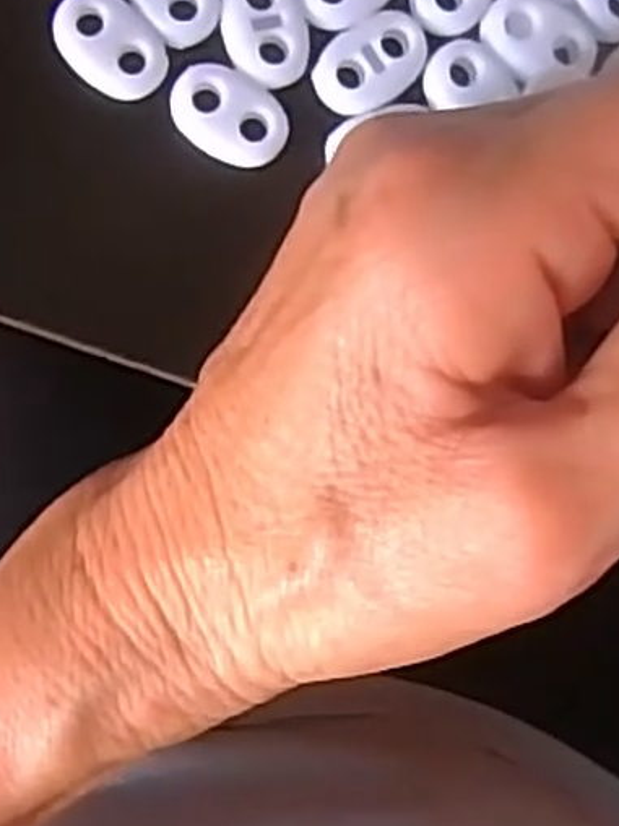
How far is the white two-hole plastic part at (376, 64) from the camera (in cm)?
21.0
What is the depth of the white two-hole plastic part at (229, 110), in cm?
20.9
